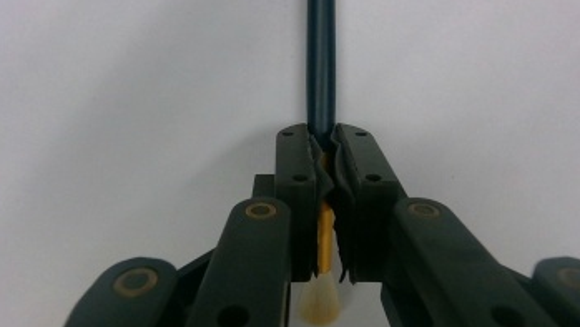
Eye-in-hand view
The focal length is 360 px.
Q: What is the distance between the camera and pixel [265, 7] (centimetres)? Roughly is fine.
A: ~10 centimetres.
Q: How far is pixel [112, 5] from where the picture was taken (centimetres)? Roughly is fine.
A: ~10 centimetres.
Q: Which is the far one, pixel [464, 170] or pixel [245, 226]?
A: Pixel [464, 170].
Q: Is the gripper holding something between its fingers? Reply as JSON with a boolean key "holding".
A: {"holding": true}
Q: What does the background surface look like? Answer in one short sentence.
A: It is a plain, pale grey or white surface.
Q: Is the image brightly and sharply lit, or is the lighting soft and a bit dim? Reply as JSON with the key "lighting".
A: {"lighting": "soft and a bit dim"}
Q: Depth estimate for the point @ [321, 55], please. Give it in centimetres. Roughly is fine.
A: ~10 centimetres.
